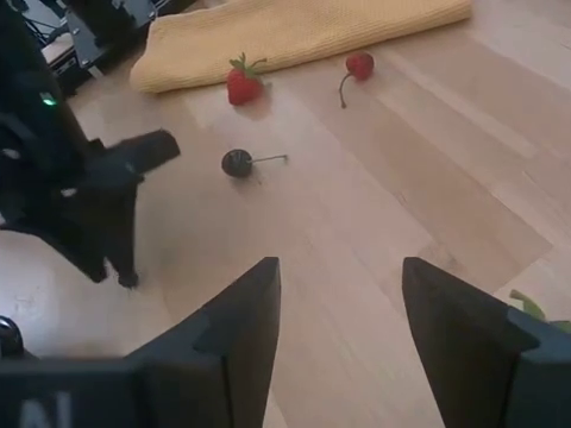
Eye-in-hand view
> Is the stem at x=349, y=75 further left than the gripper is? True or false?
False
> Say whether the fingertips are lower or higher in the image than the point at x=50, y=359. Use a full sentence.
In the image, the fingertips appear higher than the point at x=50, y=359.
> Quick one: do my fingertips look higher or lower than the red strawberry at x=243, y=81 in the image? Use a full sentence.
In the image, the fingertips appear lower than the red strawberry at x=243, y=81.
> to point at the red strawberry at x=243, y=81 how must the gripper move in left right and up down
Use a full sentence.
The planar move that aligns the end effector with the red strawberry at x=243, y=81 is 78 millimetres to the left and 46 millimetres up.
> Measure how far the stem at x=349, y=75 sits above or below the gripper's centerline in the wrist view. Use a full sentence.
In the gripper's frame, the stem at x=349, y=75 sits relative to its pointing line, up or down, at 52 millimetres up.
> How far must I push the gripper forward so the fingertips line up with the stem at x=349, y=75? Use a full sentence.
Counting only the direction the gripper points, the stem at x=349, y=75 is ahead of the jaw tips by 285 millimetres.
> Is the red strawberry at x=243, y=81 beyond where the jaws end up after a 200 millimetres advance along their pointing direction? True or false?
True
